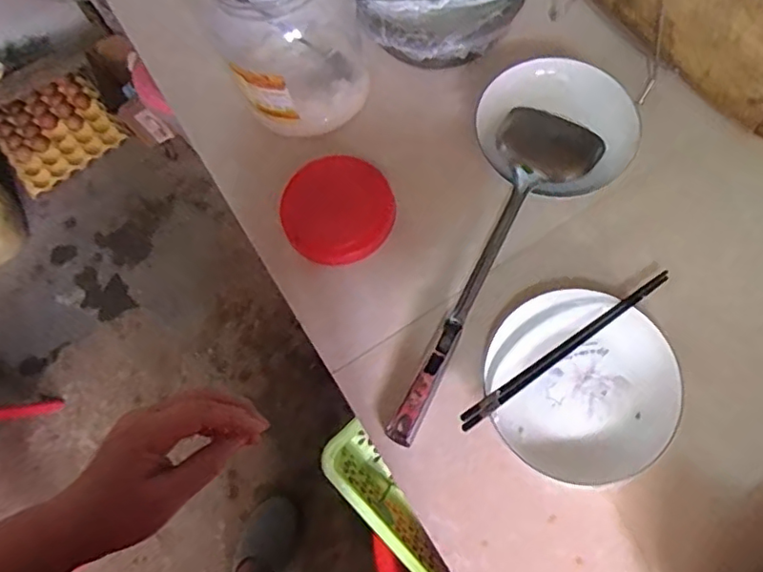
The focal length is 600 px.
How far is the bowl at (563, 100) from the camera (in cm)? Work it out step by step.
Endpoints: (474, 126), (641, 126)
Actual size: about 17.6 cm
Size in pixels = 641 - 474 = 167 px
Distance = focal length * actual size / size in pixels = 600 * 17.6 / 167 = 63.2 cm
